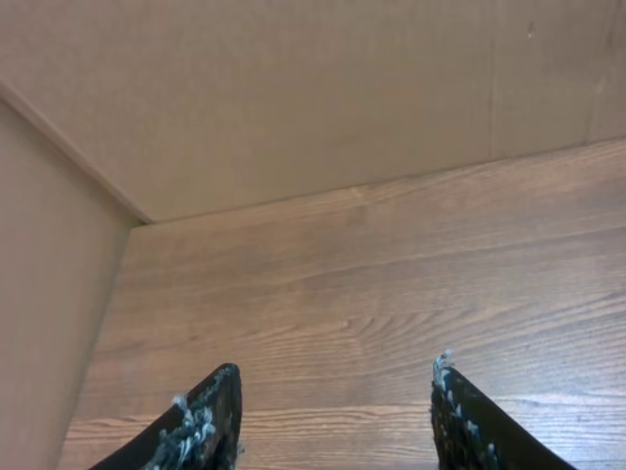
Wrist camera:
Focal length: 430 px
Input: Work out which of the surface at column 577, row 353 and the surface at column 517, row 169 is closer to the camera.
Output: The surface at column 577, row 353
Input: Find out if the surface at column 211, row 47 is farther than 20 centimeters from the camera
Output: Yes
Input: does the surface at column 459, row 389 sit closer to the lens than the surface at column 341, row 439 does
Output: Yes
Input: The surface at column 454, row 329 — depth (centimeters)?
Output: 57.4 centimeters
